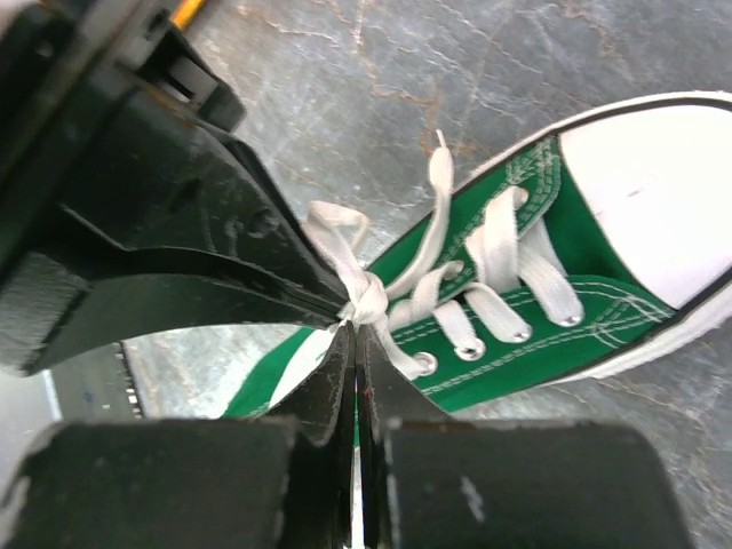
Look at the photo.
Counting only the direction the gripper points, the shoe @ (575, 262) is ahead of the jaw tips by 1.7 cm.
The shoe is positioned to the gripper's right.
